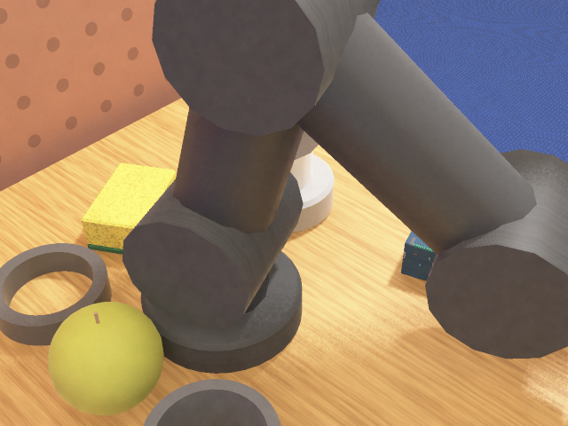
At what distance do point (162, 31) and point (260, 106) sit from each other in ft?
0.22

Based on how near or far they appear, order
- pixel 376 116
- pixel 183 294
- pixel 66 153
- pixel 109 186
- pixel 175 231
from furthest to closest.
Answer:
pixel 66 153, pixel 109 186, pixel 183 294, pixel 175 231, pixel 376 116

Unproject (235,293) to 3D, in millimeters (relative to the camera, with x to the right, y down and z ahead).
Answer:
(-34, 57, 519)

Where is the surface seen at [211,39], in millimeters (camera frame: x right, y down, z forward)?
(-39, -93, 395)

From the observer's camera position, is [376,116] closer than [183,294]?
Yes

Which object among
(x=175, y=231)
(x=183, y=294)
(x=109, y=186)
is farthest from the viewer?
(x=109, y=186)

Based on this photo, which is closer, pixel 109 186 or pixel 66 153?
pixel 109 186

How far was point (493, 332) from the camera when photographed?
499 mm

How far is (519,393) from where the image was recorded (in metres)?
0.56

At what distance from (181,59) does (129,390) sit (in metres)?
0.24

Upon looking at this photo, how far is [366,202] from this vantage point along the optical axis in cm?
74.4

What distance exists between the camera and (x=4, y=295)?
0.63 meters

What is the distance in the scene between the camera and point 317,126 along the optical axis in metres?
0.44

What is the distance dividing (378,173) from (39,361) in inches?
12.81

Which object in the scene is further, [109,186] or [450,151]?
[109,186]

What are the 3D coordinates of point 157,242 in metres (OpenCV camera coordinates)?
(-0.089, 0.021, 0.518)

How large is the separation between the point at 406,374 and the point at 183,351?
0.578ft

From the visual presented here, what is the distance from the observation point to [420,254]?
0.64m

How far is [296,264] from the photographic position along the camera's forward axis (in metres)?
0.68

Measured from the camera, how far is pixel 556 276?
451mm

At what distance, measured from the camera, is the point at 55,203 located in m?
0.75

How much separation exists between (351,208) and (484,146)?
282 mm

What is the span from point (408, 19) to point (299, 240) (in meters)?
2.59
